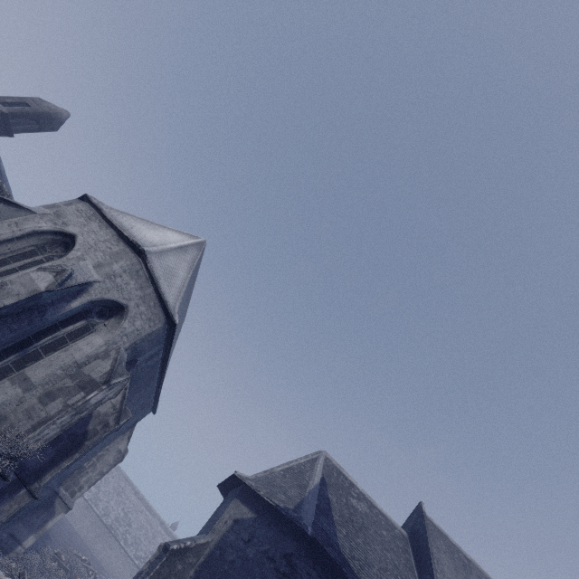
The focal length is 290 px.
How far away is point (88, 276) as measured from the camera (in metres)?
8.12

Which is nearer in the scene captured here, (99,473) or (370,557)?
(370,557)

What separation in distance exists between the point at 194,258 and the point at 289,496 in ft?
36.6

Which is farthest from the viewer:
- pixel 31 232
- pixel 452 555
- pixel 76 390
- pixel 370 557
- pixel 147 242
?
pixel 452 555

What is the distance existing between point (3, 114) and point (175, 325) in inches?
645

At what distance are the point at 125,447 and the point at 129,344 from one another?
33.3 feet

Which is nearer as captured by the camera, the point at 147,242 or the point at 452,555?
the point at 147,242

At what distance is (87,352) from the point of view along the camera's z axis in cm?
844

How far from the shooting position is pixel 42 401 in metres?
7.50

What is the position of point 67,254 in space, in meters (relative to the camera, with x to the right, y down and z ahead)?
(-6.47, -1.02, 8.44)

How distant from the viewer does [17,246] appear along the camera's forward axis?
8.18 meters

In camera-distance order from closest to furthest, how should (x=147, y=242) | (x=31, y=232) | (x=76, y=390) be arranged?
(x=76, y=390)
(x=31, y=232)
(x=147, y=242)

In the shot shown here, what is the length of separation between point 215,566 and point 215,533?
1.06 m

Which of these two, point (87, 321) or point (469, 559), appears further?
point (469, 559)

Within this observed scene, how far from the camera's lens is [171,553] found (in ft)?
33.7

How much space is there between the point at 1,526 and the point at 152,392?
700 cm

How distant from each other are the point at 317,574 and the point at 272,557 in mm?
1646

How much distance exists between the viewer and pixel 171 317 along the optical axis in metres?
10.4

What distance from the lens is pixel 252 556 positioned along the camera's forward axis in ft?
34.1

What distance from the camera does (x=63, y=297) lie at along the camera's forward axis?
784cm

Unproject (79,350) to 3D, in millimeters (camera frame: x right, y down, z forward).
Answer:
(-6096, 1770, 8391)

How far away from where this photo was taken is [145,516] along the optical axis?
5088 cm

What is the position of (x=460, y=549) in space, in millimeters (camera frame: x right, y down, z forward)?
(9190, 14017, 15602)
